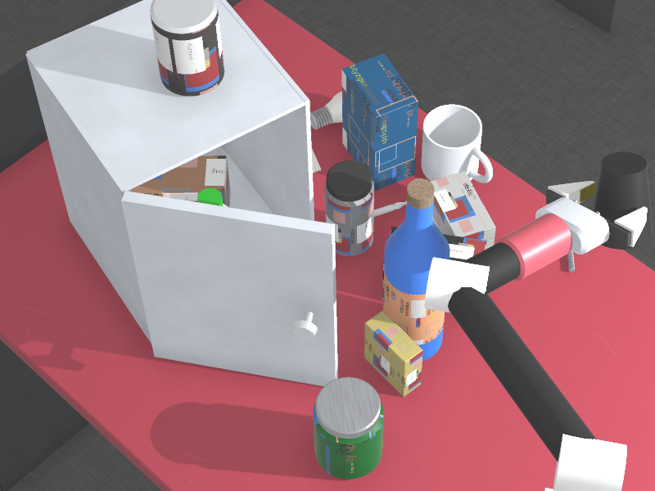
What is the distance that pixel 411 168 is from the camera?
1.981 m

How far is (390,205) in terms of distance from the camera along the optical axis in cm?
195.6

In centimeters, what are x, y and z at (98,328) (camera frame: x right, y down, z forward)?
(-29.2, 10.6, 185.9)

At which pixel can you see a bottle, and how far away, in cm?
(413, 269), 166.6 cm

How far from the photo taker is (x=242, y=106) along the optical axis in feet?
5.402

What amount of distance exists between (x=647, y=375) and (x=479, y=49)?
57.41 inches

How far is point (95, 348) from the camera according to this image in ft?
6.042

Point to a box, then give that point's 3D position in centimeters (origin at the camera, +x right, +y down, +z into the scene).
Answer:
(393, 353), at (7.9, 13.0, 174.0)

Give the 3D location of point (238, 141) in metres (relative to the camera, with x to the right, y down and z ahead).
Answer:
(-0.119, -0.138, 1.946)

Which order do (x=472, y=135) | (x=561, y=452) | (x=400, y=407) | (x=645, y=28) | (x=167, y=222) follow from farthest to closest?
(x=645, y=28) > (x=472, y=135) > (x=400, y=407) > (x=167, y=222) > (x=561, y=452)

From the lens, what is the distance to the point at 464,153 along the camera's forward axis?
193.1cm

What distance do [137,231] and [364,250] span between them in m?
0.398

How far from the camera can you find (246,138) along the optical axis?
191.0 centimetres

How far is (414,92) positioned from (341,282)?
1242mm

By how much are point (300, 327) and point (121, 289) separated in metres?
0.311

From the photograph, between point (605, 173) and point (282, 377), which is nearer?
point (605, 173)

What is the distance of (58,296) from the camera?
1889 millimetres

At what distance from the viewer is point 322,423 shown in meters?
1.648

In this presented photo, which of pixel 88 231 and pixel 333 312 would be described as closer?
pixel 333 312
